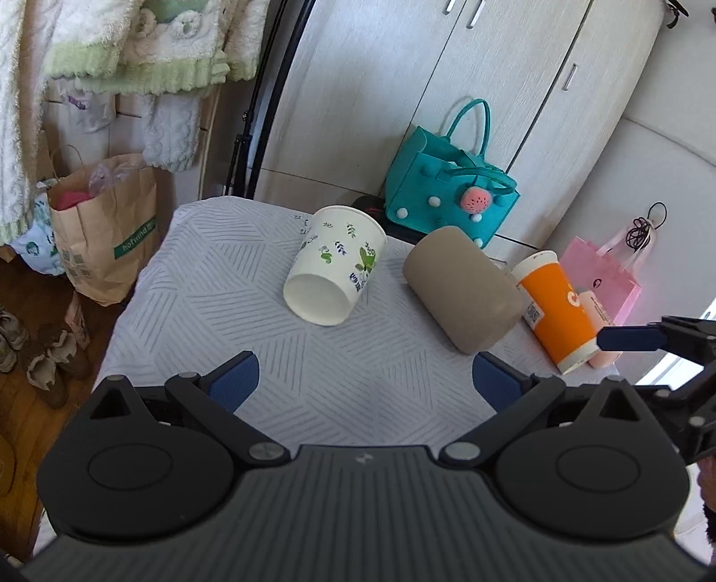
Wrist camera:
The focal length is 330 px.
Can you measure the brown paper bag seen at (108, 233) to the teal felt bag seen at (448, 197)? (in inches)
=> 32.4
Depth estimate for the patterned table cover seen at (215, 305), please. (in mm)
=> 228
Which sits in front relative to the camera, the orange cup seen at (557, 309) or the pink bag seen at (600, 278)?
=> orange cup
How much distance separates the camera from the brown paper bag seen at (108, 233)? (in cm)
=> 63.2
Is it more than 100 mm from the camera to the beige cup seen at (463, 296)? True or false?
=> True.
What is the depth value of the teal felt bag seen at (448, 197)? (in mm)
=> 736
